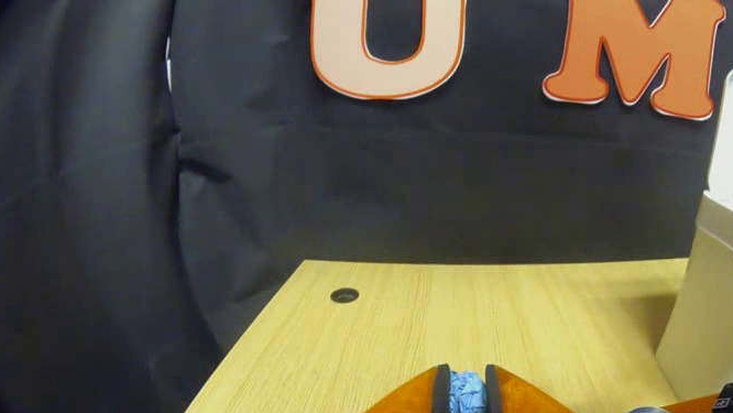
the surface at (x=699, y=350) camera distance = 249 mm
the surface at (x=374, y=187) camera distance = 653 mm
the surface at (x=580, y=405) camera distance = 332 mm
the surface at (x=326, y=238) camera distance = 722 mm
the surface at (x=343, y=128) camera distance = 614 mm
